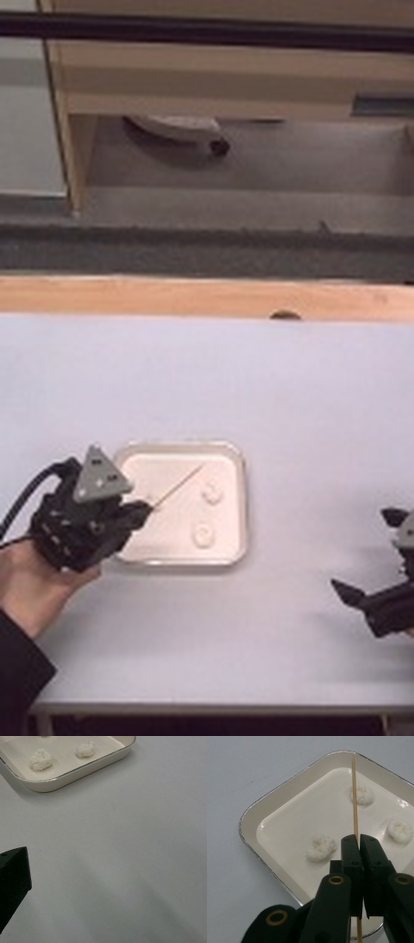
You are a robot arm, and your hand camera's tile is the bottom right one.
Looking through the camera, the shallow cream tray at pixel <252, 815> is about 18.3 centimetres away.
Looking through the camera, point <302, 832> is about 18.1 centimetres away.
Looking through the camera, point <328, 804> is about 19.3 centimetres away.
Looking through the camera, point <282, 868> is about 16.6 centimetres away.
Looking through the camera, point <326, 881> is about 7.0 centimetres away.
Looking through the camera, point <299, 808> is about 19.5 centimetres away.
